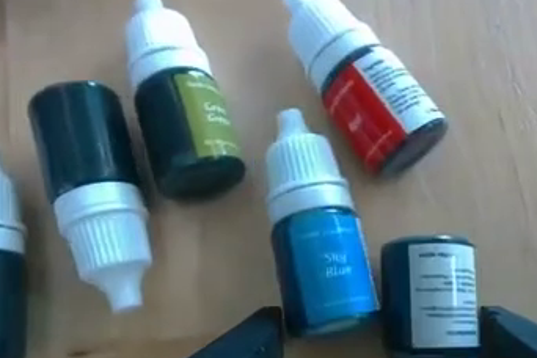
**After releasing the dark bottle at (432, 321), which way in the camera image should the wrist move to get to the blue bottle at (319, 258), left or right? Format: JSON**
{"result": "left"}

**If you covered the half of the photo that doesn't show the dark bottle at (432, 321), which half would stay visible, right or left? Format: JSON**
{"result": "right"}

